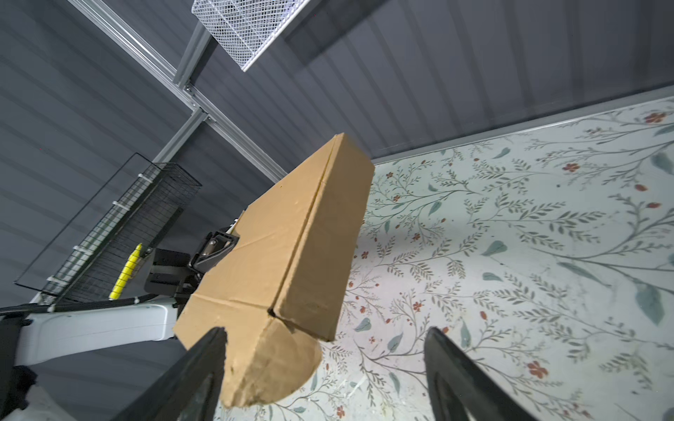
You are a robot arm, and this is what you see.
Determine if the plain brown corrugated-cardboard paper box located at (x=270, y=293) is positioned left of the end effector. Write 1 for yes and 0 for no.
1
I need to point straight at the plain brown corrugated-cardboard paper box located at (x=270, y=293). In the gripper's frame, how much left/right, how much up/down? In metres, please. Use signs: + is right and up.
-0.035, -0.037
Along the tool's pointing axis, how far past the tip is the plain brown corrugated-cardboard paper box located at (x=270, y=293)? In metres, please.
0.059
